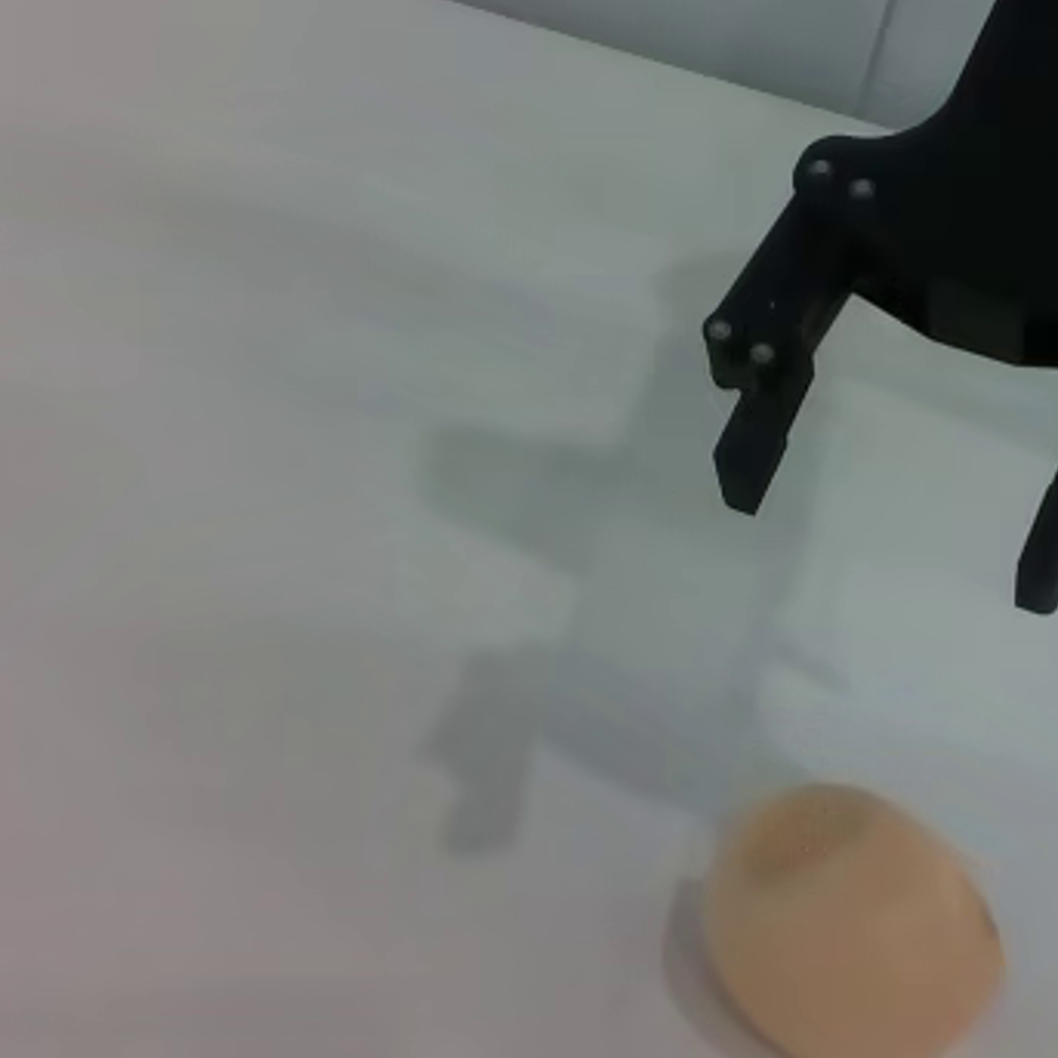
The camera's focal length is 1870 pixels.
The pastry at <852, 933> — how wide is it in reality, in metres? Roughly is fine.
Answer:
0.06
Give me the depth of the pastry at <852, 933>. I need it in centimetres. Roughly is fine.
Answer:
38
